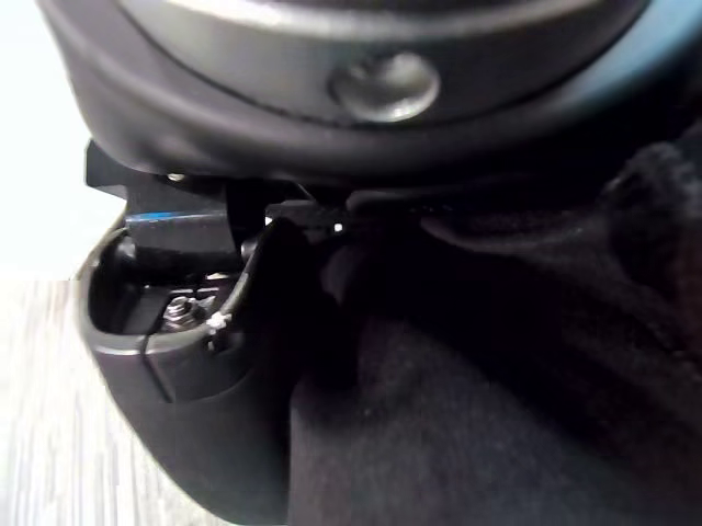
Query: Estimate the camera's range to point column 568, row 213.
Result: Roughly 5.5cm from the viewpoint.
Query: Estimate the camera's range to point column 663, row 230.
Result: Roughly 4.6cm from the viewpoint.
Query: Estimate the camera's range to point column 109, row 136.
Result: Roughly 4.5cm from the viewpoint.
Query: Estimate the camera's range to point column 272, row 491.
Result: Roughly 6.5cm from the viewpoint.
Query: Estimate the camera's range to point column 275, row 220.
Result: Roughly 6.2cm from the viewpoint.
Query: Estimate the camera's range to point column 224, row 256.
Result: Roughly 5.8cm from the viewpoint.
